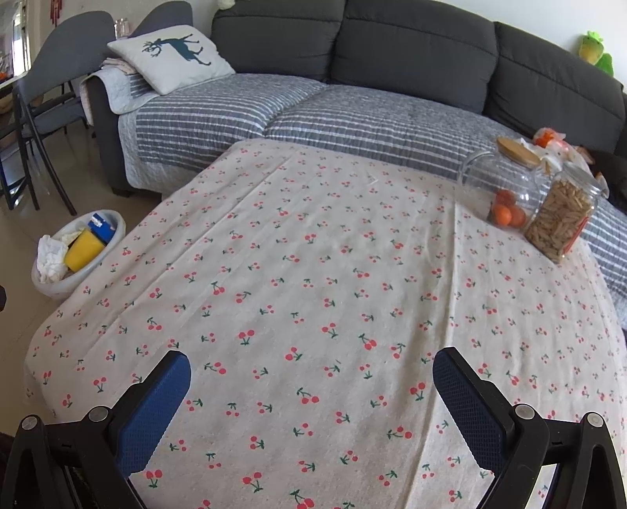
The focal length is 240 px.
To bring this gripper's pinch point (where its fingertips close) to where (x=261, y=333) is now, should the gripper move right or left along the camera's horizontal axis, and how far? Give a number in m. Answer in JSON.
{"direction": "left", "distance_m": 0.047}

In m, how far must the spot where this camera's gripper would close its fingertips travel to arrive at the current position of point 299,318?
0.133

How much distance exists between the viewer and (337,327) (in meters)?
0.257

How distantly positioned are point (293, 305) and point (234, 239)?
0.397ft

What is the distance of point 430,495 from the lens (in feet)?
0.471

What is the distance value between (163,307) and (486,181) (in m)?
0.469

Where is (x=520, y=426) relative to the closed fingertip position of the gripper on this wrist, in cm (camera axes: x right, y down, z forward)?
(5.7, 1.0, -7.4)

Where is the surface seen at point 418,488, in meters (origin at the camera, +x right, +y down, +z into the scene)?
(0.075, 0.161, 0.148)

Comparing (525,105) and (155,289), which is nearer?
(155,289)

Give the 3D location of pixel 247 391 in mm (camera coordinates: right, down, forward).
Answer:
(-52, 100, 204)

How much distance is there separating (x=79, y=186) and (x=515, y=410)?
1602 millimetres

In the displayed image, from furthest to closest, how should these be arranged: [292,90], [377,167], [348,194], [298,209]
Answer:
[292,90]
[377,167]
[348,194]
[298,209]

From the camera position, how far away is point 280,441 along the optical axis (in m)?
0.177

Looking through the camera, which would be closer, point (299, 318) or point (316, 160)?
point (299, 318)

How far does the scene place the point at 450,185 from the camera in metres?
0.466

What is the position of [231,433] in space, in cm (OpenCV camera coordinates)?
(-6.0, 12.4, 17.7)

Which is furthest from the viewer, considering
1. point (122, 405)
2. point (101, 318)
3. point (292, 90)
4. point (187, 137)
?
point (292, 90)

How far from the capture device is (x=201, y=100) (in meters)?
0.625

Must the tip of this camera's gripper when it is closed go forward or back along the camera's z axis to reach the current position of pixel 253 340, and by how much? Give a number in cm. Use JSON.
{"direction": "forward", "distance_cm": 11.0}

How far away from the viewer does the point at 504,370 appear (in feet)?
0.720

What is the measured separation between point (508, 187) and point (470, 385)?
1.344 ft

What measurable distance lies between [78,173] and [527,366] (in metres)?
1.856

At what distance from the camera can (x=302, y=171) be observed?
18.08 inches

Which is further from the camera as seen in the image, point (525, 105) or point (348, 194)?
point (525, 105)

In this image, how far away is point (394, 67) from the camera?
78.6cm

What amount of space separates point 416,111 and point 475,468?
2.568 feet

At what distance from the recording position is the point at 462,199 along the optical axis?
0.434 metres
